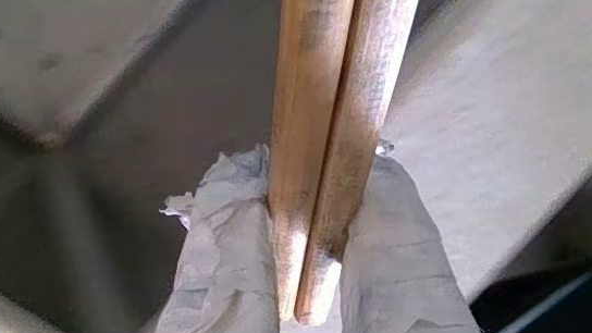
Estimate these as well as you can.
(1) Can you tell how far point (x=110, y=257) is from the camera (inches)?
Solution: Approx. 11.6 in
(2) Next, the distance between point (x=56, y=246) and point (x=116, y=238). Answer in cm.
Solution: Approx. 2.7 cm
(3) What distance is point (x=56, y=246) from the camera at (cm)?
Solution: Approx. 29.7 cm
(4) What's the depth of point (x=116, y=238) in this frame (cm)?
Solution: Approx. 30.9 cm
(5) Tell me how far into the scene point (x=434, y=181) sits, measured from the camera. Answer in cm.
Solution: Approx. 27.8 cm
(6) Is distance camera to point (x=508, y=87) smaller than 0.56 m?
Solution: Yes
